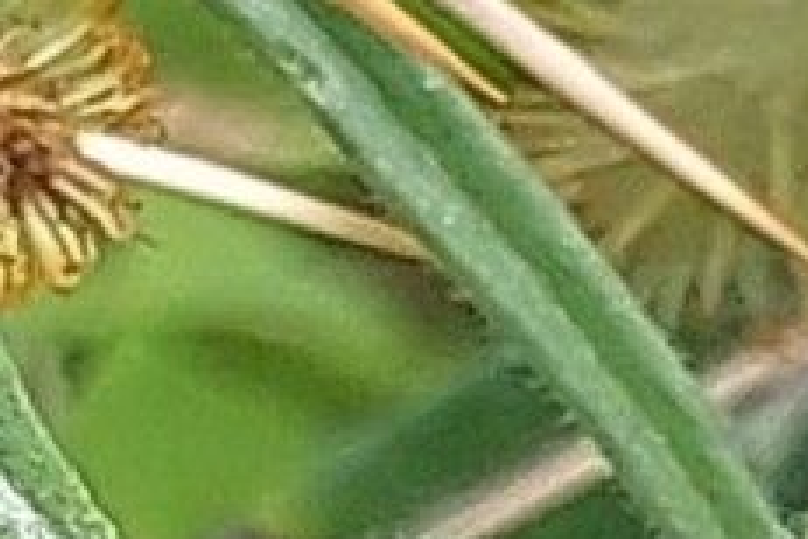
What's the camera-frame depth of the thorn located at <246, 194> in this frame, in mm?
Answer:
Around 191 mm.
